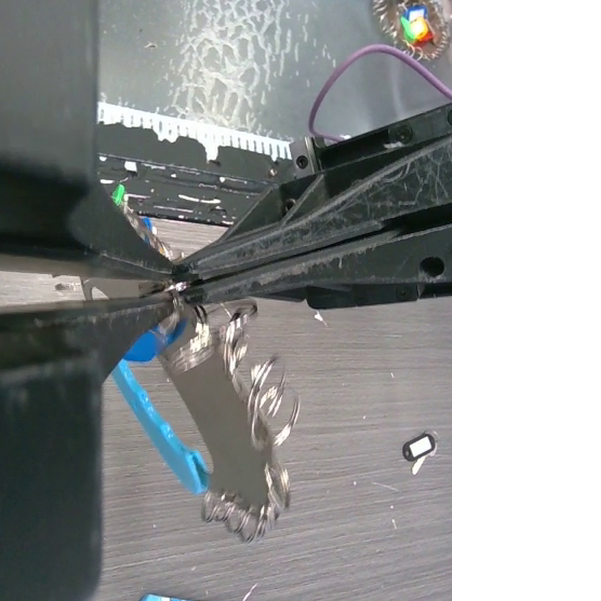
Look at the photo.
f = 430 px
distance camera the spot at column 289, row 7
About 61.4 cm.
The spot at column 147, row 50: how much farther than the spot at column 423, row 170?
By about 36.8 cm.
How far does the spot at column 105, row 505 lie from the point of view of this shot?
It's 37.3 cm away.
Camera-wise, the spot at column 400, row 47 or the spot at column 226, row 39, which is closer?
The spot at column 226, row 39, by the look of it.
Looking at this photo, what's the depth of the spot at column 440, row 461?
52.6 cm.
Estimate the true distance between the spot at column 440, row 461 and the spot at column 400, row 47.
My estimate is 63.1 cm.
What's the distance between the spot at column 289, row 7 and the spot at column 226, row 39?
Estimated: 13.9 cm.
